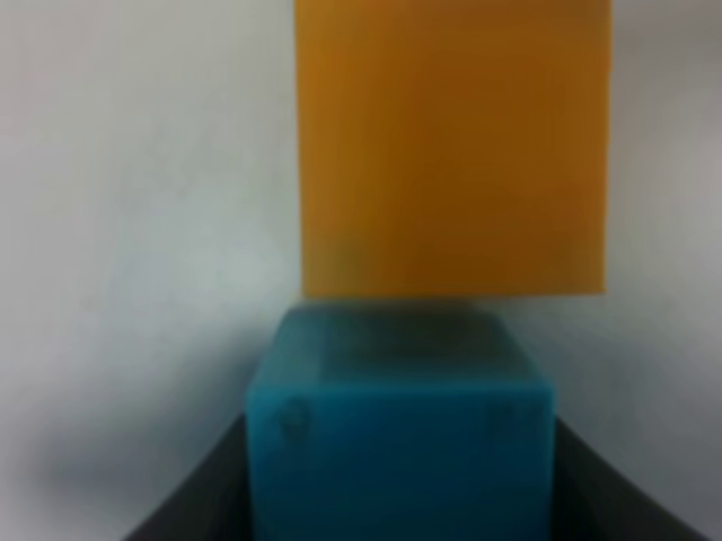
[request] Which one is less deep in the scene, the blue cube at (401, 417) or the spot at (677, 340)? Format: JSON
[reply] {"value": "blue cube at (401, 417)"}
